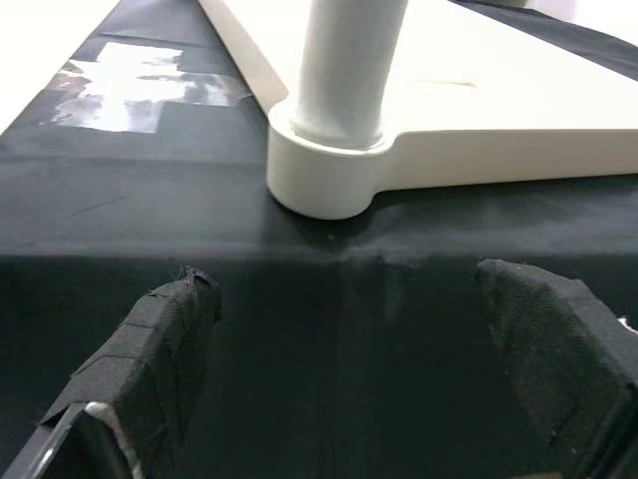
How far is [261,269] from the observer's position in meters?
0.159

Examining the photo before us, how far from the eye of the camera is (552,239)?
187 mm

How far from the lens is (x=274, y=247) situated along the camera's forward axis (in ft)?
0.536

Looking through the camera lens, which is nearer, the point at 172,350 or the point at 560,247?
the point at 172,350

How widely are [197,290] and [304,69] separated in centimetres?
9.8

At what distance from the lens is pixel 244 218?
17.4 cm

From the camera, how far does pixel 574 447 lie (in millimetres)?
68

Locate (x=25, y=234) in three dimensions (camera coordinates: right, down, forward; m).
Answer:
(-0.104, -0.002, 0.143)

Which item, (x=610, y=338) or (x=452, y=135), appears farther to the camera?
(x=452, y=135)

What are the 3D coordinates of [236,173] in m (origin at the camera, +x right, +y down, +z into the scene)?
(-0.041, -0.032, 0.197)

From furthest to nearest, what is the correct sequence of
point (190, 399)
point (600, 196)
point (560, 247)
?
point (600, 196) > point (560, 247) > point (190, 399)

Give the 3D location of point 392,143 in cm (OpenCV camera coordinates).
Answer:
(2.9, -3.9, 16.4)

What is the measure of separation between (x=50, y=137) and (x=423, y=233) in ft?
0.577

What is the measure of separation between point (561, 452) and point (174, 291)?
7.8 centimetres

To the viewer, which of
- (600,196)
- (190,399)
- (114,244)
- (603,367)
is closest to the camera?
(603,367)

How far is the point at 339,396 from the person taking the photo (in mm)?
166

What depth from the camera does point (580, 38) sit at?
2.548 feet

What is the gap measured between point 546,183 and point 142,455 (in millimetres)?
239

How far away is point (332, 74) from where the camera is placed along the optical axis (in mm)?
143

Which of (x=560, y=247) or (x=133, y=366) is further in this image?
(x=560, y=247)

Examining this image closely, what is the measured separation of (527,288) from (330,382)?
0.101 m

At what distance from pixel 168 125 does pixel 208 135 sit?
0.022 meters

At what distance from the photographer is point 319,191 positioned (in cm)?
16.9
